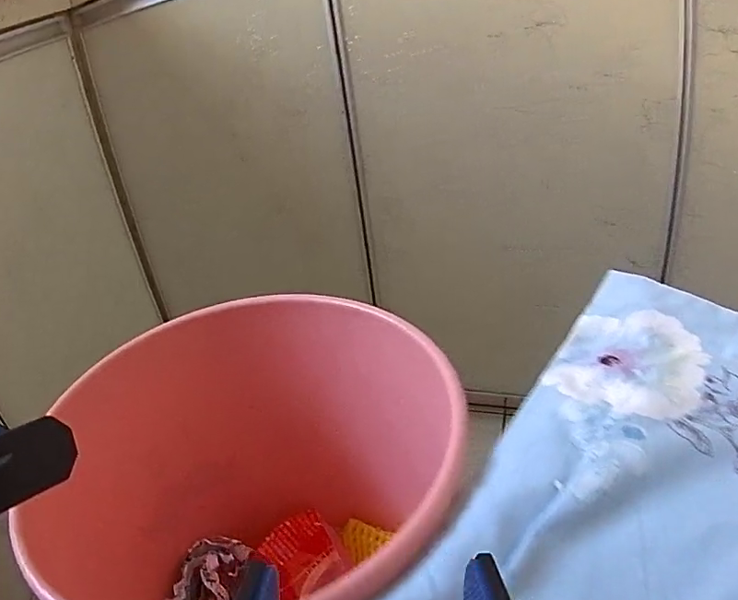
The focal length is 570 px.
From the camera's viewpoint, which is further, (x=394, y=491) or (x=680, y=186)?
(x=680, y=186)

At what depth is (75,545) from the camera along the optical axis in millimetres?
242

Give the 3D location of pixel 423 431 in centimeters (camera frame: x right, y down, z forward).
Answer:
(2.7, 6.4, 27.3)

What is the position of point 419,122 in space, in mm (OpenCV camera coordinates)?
(59, -215, 657)

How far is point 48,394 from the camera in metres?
0.679

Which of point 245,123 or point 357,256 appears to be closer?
point 245,123

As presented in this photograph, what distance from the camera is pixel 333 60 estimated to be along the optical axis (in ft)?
2.106

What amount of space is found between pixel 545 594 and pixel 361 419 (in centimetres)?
18.3

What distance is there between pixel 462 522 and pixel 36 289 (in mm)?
673

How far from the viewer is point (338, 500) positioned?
381 mm

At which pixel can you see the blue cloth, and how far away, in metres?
[737, 520], 0.178 metres

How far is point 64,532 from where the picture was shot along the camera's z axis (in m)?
0.237

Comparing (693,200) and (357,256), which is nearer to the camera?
(693,200)

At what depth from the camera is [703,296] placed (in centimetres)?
65.7

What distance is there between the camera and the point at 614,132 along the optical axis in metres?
0.593

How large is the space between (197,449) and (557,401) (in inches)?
9.27

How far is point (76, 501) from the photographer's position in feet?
0.860

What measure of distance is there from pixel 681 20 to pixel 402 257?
0.472 metres
